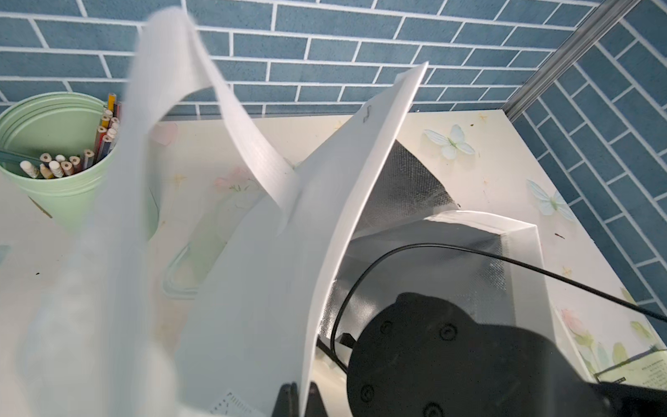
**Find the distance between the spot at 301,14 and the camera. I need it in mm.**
around 430 millimeters

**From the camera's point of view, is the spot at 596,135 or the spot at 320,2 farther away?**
the spot at 596,135

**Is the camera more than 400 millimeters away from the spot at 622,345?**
yes

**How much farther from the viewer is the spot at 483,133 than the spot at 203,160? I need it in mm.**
around 265 millimeters

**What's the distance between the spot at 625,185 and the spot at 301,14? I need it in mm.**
around 699 millimeters

